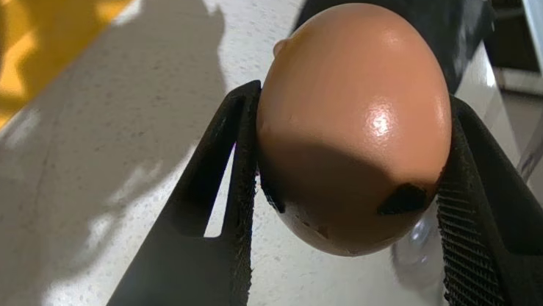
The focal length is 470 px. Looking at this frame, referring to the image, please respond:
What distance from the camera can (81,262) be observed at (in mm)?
304

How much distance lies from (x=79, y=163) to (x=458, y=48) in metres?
0.402

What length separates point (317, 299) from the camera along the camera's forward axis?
0.466m

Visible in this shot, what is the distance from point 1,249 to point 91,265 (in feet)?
0.169

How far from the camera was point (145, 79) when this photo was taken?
303 millimetres

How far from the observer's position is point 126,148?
0.304 meters

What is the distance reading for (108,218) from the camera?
308 mm

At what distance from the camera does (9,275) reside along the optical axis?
28.4cm

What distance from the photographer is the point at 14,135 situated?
269mm

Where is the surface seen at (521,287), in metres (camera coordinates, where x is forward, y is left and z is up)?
(0.076, -0.041, -0.022)

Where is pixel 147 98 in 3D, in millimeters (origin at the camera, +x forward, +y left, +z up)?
(306, 79, 35)

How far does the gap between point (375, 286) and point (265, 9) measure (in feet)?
1.086

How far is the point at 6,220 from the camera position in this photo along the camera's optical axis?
277 mm

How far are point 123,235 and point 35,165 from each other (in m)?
0.071

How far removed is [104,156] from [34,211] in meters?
0.049

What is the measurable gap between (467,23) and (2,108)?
0.450 meters

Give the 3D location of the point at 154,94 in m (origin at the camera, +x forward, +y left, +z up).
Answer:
(0.308, 0.075, 0.038)

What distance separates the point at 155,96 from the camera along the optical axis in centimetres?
30.8
